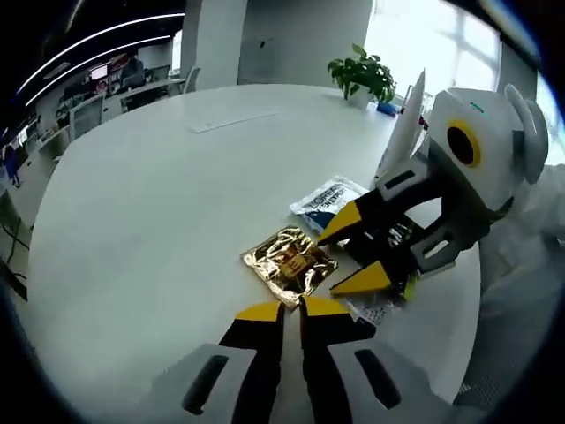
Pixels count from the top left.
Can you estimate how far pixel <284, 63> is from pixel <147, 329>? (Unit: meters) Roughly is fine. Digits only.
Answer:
3.28
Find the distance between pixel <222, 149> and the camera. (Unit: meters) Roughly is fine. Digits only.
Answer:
0.29
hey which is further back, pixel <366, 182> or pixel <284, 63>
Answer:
pixel <284, 63>
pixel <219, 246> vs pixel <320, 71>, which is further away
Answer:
pixel <320, 71>
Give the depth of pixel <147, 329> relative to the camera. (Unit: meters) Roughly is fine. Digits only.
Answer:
0.09
